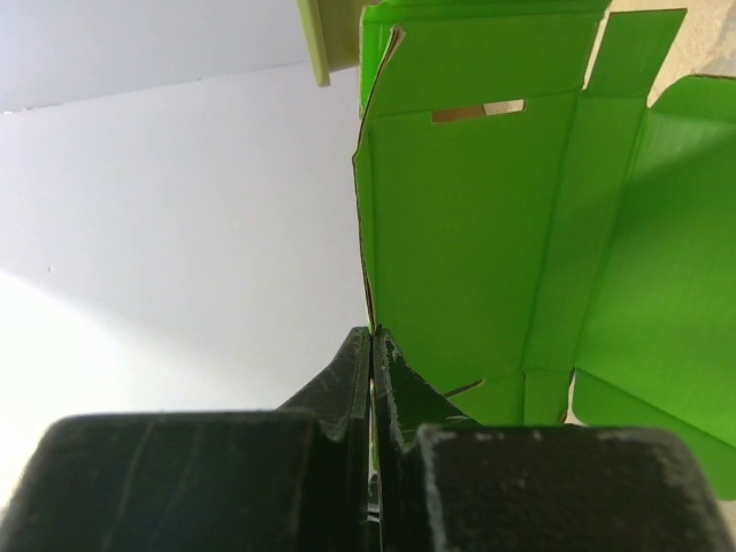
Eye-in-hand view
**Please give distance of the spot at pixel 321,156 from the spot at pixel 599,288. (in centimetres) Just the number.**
65.5

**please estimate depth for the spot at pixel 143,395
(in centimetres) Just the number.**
73.3

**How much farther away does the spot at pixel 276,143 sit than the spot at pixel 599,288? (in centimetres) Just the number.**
59.3

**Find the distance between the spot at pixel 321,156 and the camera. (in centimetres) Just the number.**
76.6

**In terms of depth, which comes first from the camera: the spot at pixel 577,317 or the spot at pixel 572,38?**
spot at pixel 572,38

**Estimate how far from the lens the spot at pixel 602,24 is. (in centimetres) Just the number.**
13.2

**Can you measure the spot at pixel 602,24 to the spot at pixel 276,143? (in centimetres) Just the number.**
69.6

